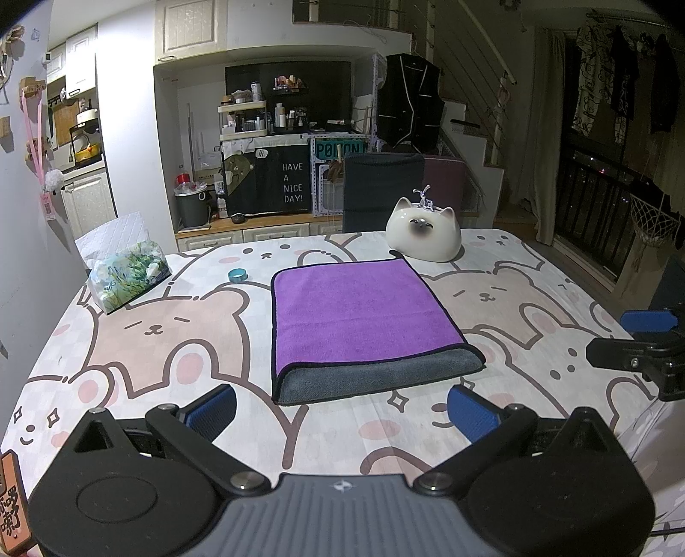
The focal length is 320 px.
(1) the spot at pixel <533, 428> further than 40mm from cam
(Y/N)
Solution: Y
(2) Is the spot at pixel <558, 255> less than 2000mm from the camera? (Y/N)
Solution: N
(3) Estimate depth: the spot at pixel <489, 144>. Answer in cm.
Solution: 214.8cm
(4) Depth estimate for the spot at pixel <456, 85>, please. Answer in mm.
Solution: 1814mm
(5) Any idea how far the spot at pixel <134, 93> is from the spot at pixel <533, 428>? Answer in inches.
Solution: 94.6in
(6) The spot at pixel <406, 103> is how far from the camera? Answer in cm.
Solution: 179.8cm
